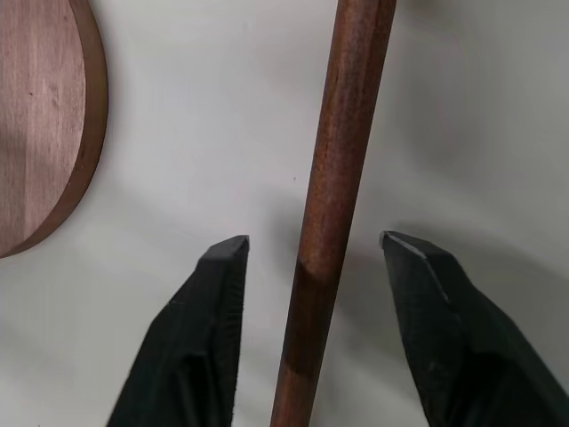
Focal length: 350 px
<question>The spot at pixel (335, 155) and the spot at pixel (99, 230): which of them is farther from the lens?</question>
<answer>The spot at pixel (99, 230).</answer>
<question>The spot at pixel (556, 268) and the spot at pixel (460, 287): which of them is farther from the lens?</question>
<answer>The spot at pixel (556, 268).</answer>
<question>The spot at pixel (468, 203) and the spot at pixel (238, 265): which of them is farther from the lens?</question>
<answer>The spot at pixel (468, 203).</answer>
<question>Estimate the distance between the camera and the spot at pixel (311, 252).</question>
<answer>Somewhere near 89 millimetres.</answer>
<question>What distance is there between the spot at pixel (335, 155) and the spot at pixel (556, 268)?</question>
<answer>It comes to 81 millimetres.</answer>
